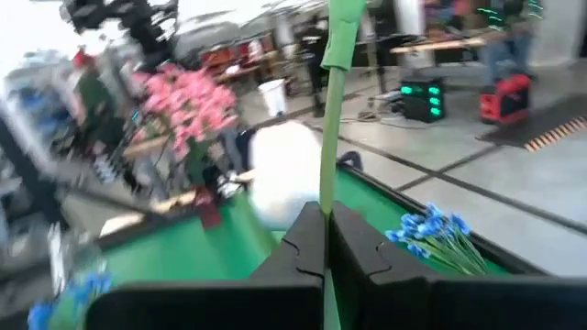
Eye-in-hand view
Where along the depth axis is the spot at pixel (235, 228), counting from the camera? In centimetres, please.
About 71.0 centimetres from the camera.

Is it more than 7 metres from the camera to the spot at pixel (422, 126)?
No

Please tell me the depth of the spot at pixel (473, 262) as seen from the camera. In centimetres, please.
42.6 centimetres.

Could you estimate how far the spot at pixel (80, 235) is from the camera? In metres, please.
I'd estimate 0.691 metres.

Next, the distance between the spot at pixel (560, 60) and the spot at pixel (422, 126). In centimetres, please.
About 219.4 centimetres.

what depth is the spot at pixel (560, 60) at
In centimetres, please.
Estimated at 372.7 centimetres.

